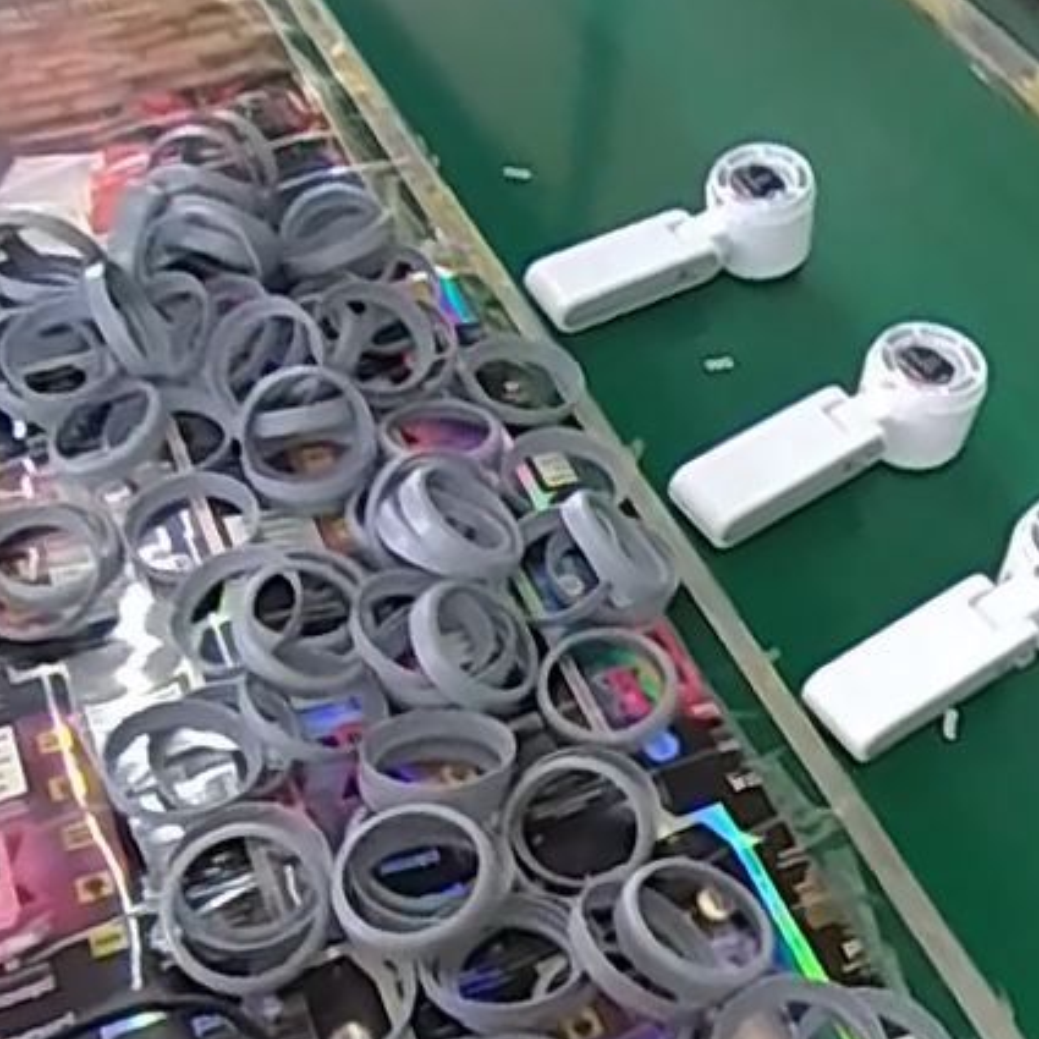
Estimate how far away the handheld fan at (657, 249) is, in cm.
79.2
